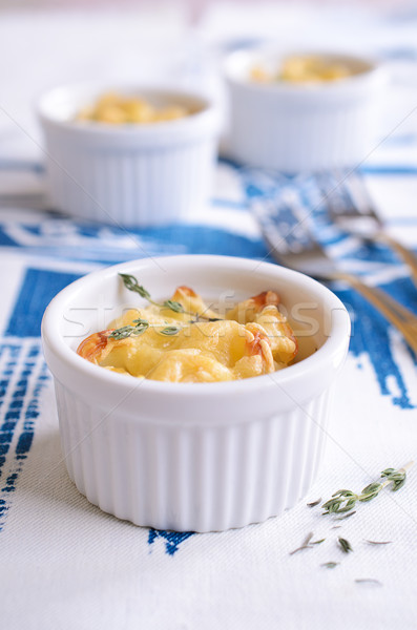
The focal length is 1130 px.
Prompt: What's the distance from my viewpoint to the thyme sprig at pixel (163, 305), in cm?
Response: around 36.2 cm

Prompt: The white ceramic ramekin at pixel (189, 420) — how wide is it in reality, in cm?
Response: around 7.6 cm

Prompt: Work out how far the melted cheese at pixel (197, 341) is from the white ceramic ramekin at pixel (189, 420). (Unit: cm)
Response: around 3.4 cm

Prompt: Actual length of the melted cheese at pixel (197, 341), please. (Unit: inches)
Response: around 2.5 in

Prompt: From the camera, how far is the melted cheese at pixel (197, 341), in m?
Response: around 0.330 m

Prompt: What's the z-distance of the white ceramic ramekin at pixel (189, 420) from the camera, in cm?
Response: around 30.2 cm

